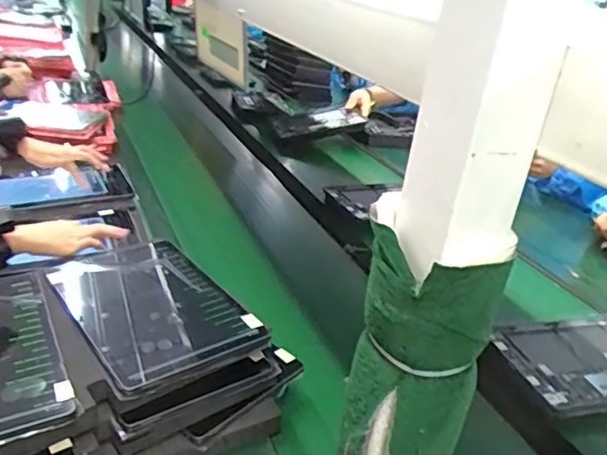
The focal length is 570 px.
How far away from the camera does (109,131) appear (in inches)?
51.16

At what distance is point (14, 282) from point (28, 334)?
0.354 feet

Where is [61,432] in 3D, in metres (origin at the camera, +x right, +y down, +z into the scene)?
(-0.212, 0.179, 0.497)

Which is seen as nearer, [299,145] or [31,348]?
[31,348]

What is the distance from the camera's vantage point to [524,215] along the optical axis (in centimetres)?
135.3

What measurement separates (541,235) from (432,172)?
1.168 m

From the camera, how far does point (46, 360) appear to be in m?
0.551

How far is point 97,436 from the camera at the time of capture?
532 mm

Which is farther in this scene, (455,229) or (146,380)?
(146,380)

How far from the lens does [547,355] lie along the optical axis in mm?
816

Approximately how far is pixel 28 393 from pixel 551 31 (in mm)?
502

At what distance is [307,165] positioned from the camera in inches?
60.90

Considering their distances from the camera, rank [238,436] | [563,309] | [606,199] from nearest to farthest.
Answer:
[238,436], [563,309], [606,199]

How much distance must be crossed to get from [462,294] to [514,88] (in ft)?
0.309

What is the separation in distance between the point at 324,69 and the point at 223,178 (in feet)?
2.511

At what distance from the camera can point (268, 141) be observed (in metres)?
1.577

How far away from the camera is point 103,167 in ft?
3.680

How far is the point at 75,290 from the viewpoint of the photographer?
659 mm

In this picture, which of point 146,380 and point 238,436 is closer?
point 146,380

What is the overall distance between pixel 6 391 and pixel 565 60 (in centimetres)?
51.7

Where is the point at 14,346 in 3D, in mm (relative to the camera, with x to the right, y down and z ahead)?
(-289, 119, 568)

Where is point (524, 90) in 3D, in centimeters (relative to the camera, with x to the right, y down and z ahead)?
(9.4, -5.8, 24.4)

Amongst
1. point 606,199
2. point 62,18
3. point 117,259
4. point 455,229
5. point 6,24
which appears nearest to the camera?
point 455,229
